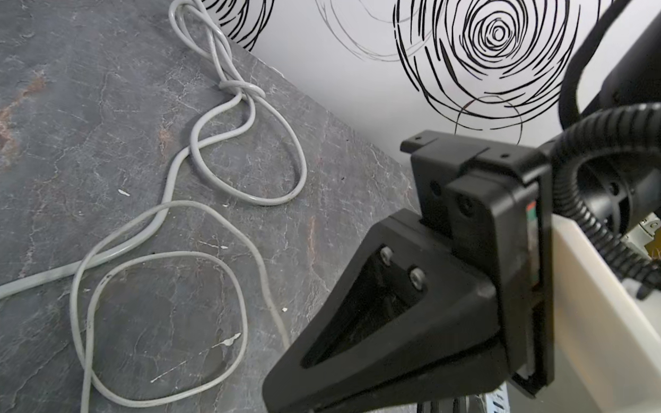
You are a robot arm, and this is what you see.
Question: Is the camera more than 200 mm away from the surface at (289, 173)?
Answer: yep

Question: what depth is the surface at (248, 386) at
[millimetres] Number only.
Answer: 278

Question: Which would the camera see as farther away: the surface at (51, 203) or the surface at (279, 15)?
Answer: surface at (279, 15)

Question: Please report the distance between the lens and the surface at (339, 80). [millimetres] Number only.
Answer: 635

Question: Work out how much farther the surface at (1, 159) lies from the camera than the surface at (457, 158) does. [millimetres] Number only.
Answer: 194

